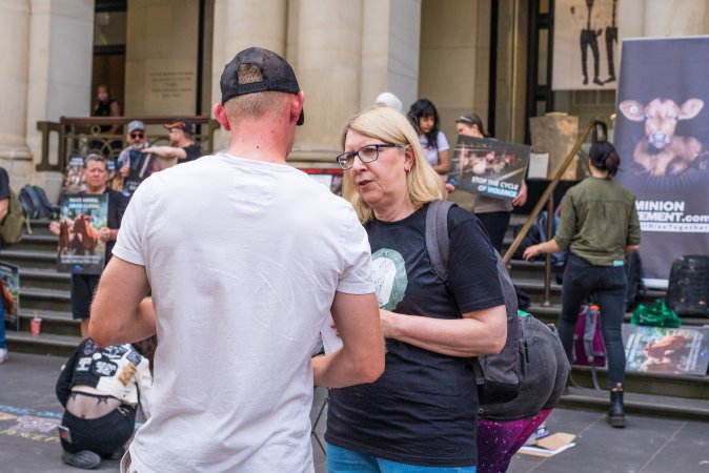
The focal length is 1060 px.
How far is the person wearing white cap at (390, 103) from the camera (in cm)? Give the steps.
Opposite edges: (375, 99), (403, 108)
True span ≈ 24.2 cm
Span in pixels = √((403 − 375)² + (108 − 99)²) = 29 px
Depth = focal length × true span ÷ span in pixels = 1060 × 24.2 ÷ 29 = 884.6 cm
